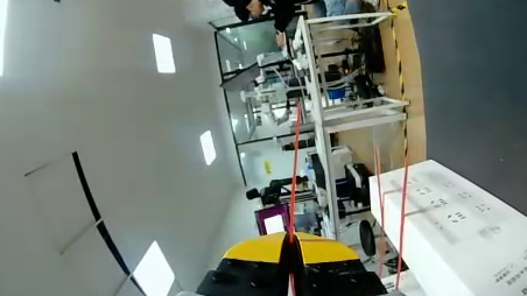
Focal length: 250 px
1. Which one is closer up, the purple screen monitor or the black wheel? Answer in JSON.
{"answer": "black wheel"}
